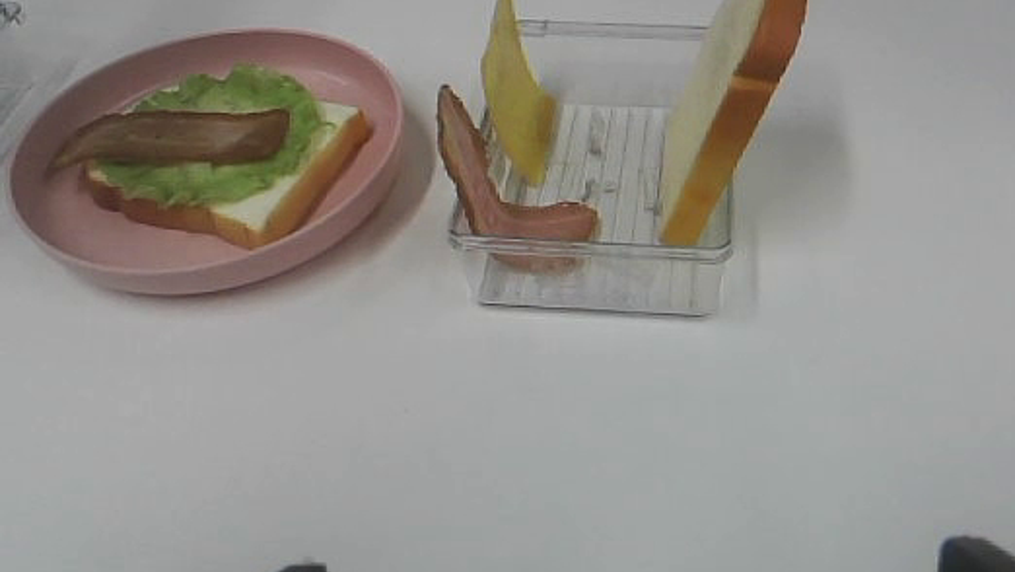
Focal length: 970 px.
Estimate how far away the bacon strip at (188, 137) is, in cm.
53.5
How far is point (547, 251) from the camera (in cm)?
45.0
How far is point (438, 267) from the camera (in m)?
0.504
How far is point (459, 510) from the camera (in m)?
0.409
